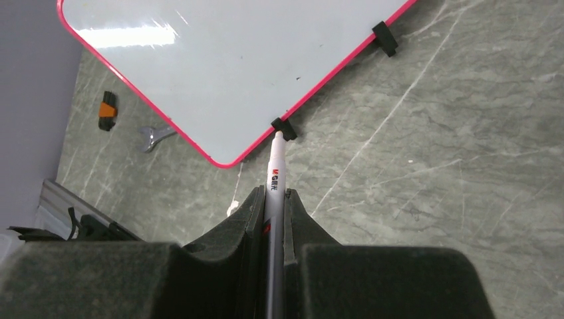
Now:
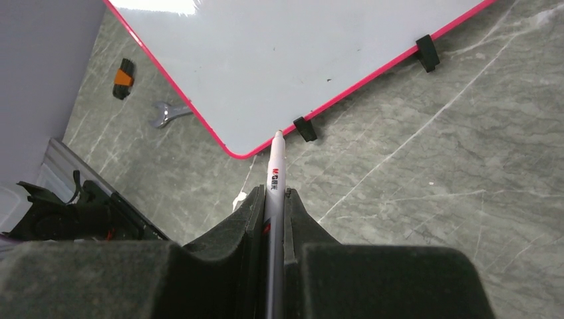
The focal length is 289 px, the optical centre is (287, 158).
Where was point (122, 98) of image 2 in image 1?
[108, 129]
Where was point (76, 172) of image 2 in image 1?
[71, 208]
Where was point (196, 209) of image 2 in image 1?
[192, 225]
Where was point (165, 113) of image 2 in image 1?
[151, 137]
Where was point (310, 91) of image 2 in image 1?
[283, 92]
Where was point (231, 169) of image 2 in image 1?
[220, 180]
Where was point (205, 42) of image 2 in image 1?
[175, 61]
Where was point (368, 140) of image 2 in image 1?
[345, 130]
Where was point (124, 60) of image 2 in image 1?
[106, 92]
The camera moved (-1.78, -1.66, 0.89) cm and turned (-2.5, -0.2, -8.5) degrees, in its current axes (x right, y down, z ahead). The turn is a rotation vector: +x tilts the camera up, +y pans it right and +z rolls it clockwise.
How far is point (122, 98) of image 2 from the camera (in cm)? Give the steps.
Same point in image 1: (108, 129)
Lens distortion: small
Without the rotation = (108, 129) rotated by (2.5, 0.2, 8.5) degrees = (115, 90)
Shift in y = 90 − 98 = -8 px, too small to triangulate
Depth by eye ≈ 55.5 cm
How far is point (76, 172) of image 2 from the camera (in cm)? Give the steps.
Same point in image 1: (71, 208)
Lens distortion: small
Without the rotation = (71, 208) rotated by (2.5, 0.2, 8.5) degrees = (69, 163)
Shift in y = 163 − 172 = -9 px, too small to triangulate
Depth by eye ≈ 56.1 cm
